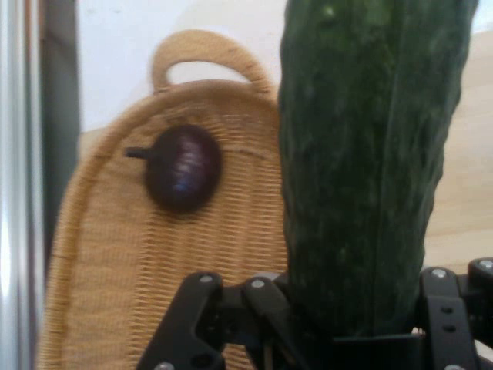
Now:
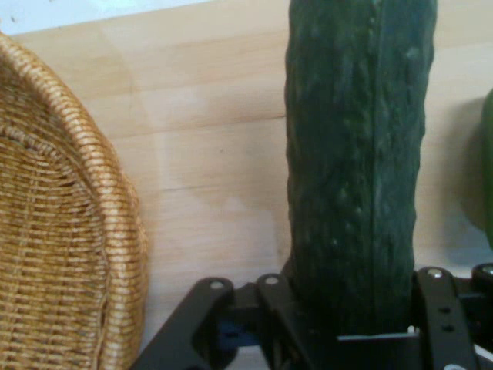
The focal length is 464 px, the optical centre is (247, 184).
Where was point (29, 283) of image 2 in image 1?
[265, 231]
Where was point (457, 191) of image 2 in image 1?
out of view
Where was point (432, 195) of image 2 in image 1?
out of view
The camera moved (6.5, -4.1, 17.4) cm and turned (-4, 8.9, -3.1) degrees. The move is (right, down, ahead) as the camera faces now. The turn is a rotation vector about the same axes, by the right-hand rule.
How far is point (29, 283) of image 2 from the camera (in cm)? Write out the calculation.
In image 1: (265, 231)
Lens distortion: small
Without the rotation = (265, 231) rotated by (4, -8.9, 3.1) degrees = (191, 198)
Shift in x = 191 - 29 = 162 px
Pixels from centre = 191 - 247 = -56 px
Depth = (focal length × move right - pixels from centre × move ahead) / shift = (464 × 6.5 - (-56) × 17.4) / 162 = (3016 - (-974.4)) / 162 = 3990.4 / 162 = 24.6 cm
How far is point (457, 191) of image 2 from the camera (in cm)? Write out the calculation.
In image 1: out of view, so can't triangulate
Estimated depth ≈ 22.9 cm
